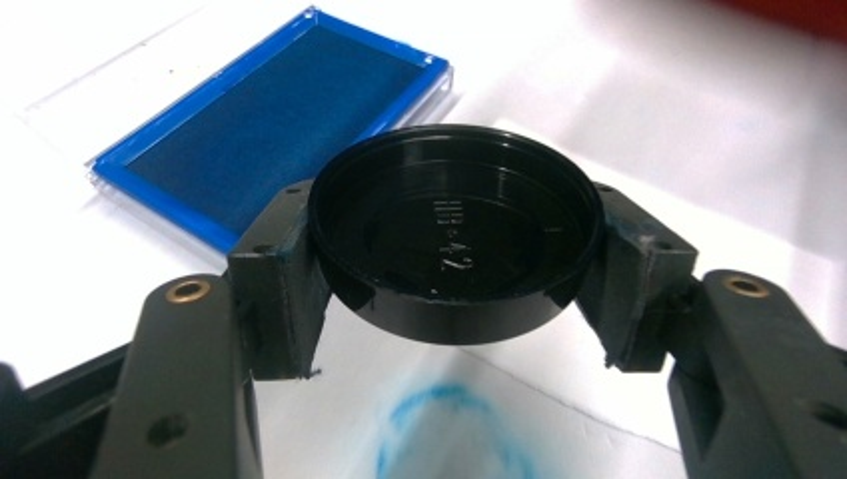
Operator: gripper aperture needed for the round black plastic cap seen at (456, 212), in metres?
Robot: approx. 0.058 m
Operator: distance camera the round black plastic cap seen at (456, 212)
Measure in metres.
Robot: approx. 0.109 m
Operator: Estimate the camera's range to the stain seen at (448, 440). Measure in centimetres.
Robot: approx. 13.0 cm
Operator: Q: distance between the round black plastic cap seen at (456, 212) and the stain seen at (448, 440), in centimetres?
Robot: approx. 7.0 cm
